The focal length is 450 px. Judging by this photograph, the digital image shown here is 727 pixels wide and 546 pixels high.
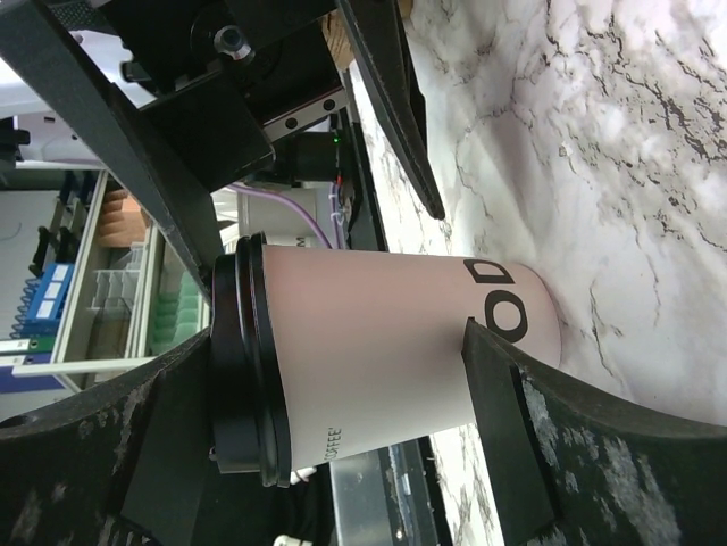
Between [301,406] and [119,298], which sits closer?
[301,406]

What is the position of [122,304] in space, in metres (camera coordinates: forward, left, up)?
(2.327, 1.285, -0.152)

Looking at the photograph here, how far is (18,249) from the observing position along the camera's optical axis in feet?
8.17

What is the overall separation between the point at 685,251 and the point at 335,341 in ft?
0.32

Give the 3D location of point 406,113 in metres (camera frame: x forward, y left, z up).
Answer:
(0.158, -0.014, 0.057)

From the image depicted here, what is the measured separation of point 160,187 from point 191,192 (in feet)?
0.10

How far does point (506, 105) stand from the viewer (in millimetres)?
197

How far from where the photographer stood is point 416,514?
35.3 centimetres

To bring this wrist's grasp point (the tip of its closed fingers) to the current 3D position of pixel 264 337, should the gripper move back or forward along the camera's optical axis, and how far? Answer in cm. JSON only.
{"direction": "back", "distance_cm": 2.2}

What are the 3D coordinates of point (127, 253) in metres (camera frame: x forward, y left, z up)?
(2.557, 1.379, 0.128)

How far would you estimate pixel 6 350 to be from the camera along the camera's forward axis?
2.05m

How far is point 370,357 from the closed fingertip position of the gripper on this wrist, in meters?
0.01

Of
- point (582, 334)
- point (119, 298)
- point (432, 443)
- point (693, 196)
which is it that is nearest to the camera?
point (693, 196)

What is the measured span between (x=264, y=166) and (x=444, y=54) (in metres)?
0.13

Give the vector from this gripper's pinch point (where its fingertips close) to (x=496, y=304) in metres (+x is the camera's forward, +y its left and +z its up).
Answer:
(0.010, -0.053, 0.009)

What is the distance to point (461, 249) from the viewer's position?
9.78 inches

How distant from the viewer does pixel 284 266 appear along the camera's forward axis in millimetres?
144

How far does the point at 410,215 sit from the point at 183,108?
0.607 ft

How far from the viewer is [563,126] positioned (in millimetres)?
160

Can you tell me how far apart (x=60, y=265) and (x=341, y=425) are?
2.76 m

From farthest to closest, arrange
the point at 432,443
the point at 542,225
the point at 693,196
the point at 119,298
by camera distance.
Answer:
the point at 119,298 → the point at 432,443 → the point at 542,225 → the point at 693,196

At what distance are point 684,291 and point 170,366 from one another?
0.429ft

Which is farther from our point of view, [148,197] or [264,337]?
[148,197]

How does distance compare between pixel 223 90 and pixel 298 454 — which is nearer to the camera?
pixel 298 454

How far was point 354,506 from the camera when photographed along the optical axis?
604mm

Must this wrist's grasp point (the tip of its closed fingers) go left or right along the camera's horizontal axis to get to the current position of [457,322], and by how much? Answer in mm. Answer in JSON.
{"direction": "right", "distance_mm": 36}

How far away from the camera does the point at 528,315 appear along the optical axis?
0.16 metres
